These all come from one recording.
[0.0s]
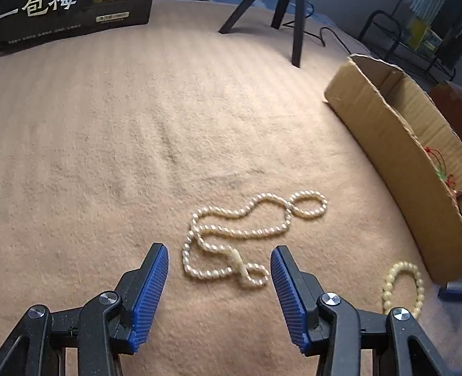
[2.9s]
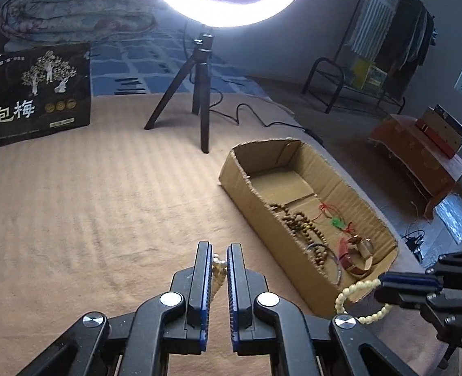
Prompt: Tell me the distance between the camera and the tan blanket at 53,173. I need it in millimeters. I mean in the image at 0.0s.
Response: 143 mm

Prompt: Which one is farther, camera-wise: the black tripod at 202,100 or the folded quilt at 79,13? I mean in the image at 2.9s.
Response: the folded quilt

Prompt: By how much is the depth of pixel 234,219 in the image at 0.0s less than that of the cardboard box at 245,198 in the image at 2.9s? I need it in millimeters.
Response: 158 mm

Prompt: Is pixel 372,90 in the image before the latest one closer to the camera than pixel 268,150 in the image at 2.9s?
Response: yes

